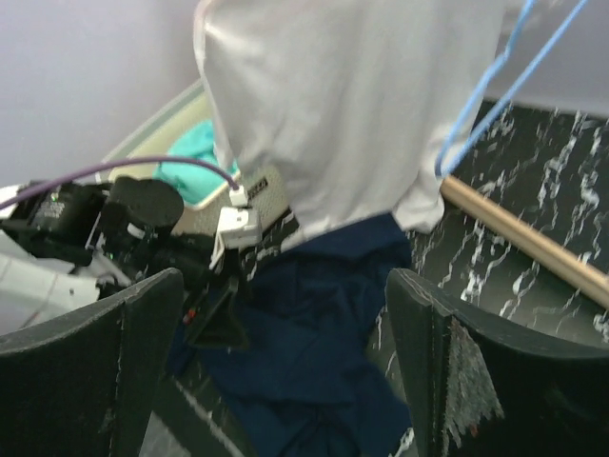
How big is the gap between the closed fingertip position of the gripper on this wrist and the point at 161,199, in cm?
26.7

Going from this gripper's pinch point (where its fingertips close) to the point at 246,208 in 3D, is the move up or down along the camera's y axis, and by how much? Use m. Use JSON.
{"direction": "up", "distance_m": 0.044}

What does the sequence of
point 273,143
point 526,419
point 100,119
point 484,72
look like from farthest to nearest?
1. point 100,119
2. point 484,72
3. point 273,143
4. point 526,419

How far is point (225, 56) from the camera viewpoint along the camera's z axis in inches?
15.30

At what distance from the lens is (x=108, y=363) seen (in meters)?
0.088

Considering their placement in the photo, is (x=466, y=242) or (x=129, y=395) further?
(x=466, y=242)

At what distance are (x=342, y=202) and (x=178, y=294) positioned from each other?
0.501 metres

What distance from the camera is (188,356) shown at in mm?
634

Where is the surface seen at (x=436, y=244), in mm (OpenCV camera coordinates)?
(212, 20, 604)

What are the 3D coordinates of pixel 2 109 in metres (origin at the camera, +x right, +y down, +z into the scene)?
(-0.542, -0.218, 0.663)

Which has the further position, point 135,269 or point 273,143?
point 273,143

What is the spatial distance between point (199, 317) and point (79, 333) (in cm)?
36.4

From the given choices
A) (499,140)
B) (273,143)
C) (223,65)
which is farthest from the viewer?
(499,140)

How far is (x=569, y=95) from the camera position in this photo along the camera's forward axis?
2.177 feet

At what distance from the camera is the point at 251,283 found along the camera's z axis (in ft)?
2.181

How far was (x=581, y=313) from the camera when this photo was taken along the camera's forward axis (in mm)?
479

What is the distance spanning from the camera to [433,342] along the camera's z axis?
10.1 centimetres

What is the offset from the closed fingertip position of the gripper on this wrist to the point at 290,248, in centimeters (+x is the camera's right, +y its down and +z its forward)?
(-1.7, 1.1, 49.6)

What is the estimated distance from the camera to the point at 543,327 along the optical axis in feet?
1.590

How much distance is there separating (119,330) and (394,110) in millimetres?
509

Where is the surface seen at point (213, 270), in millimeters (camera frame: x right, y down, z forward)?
(-105, 45, 431)

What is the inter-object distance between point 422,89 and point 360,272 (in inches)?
11.19

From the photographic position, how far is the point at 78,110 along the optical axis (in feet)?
2.456

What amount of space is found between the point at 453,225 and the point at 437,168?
0.316 ft

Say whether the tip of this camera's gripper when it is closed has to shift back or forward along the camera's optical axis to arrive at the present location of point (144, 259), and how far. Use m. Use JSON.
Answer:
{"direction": "forward", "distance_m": 0.246}

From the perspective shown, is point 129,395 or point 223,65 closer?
point 129,395

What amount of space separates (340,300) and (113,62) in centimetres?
66.5
